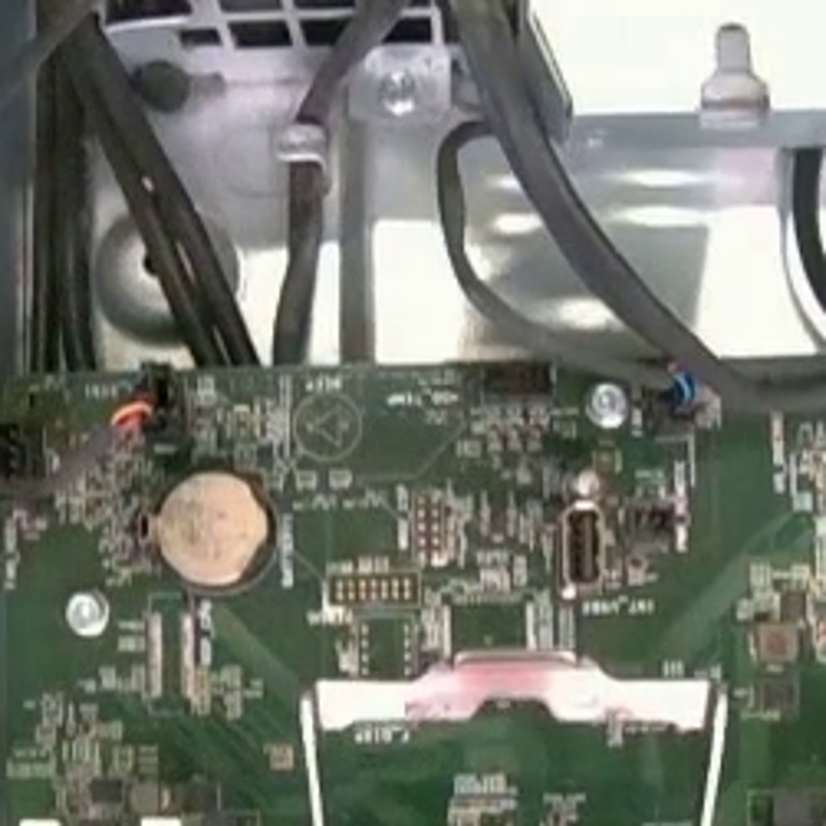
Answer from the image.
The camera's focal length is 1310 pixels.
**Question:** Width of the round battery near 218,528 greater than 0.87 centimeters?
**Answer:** yes

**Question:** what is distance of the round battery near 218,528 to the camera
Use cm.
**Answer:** 23.1 centimeters

